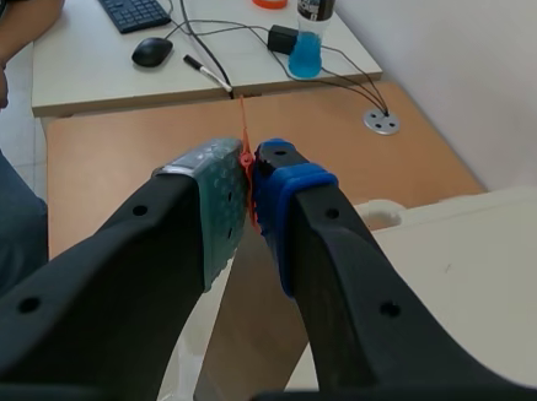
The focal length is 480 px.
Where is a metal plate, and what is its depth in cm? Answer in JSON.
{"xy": [379, 123], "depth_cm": 94.0}
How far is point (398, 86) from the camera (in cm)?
104.1
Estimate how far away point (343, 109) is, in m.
0.956
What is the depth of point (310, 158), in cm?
84.8
